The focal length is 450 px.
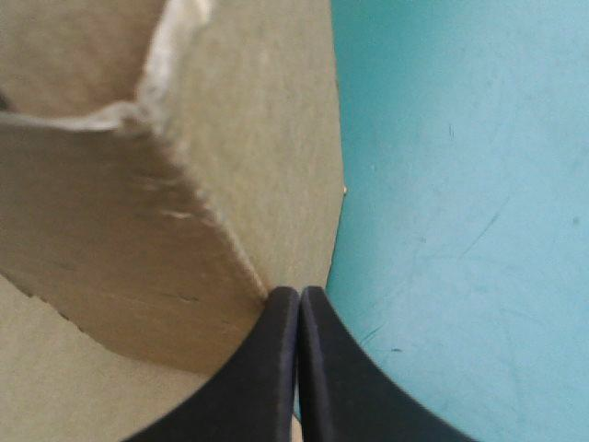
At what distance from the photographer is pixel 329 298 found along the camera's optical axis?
0.231 meters

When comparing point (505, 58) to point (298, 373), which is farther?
point (505, 58)

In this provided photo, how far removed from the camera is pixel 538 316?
21.2cm

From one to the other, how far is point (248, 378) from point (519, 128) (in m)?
0.226

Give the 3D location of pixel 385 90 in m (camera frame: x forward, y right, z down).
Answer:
(0.273, 0.055, -0.065)

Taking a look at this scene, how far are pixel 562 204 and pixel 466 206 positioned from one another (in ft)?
0.150

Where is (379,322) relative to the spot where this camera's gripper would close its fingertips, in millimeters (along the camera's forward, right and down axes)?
(99, 41, 28)

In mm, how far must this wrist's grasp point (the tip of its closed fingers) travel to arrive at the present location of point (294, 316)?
23

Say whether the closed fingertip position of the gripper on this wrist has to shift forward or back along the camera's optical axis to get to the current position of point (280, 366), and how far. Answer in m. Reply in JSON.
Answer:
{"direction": "back", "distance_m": 0.042}

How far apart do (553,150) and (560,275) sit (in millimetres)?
67

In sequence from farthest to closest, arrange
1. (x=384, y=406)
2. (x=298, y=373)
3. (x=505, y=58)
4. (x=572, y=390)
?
(x=505, y=58)
(x=572, y=390)
(x=298, y=373)
(x=384, y=406)

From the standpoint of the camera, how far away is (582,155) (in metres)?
0.237

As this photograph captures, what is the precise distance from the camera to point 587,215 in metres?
0.225

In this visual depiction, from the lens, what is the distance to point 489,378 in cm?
20.5

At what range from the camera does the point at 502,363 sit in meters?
0.207

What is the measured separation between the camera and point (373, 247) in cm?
23.7

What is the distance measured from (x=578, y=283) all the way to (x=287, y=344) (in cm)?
18.4

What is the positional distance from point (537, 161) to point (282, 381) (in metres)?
0.215

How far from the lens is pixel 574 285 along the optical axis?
0.704 ft

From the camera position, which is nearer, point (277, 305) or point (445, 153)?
point (277, 305)

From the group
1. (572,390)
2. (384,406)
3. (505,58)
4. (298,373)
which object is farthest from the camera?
(505,58)

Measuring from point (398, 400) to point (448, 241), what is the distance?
6.81 inches

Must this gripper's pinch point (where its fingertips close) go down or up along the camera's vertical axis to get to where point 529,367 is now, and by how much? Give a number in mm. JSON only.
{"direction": "down", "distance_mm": 43}

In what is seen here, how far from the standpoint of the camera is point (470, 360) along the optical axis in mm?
209

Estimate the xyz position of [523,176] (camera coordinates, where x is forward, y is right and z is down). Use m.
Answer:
(0.238, 0.119, -0.012)

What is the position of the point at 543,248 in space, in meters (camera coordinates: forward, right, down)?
(0.223, 0.122, 0.024)

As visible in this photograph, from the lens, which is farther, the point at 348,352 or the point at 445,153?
the point at 445,153
